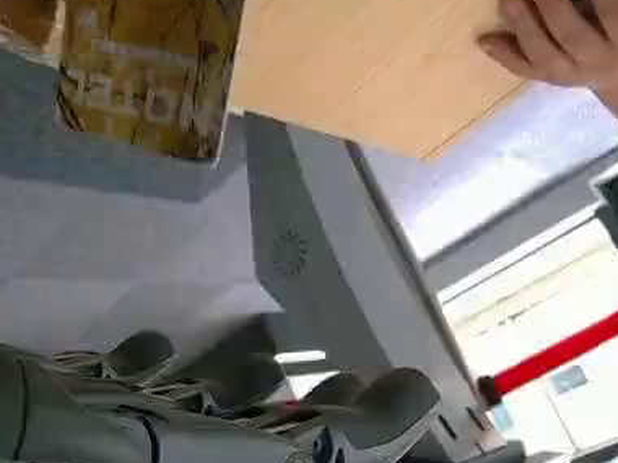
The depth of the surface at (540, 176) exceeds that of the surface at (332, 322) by 6.1 ft.
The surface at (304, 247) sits 4.5 ft from the camera.
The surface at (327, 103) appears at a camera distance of 1.6 ft.
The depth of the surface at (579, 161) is 10.5 ft.
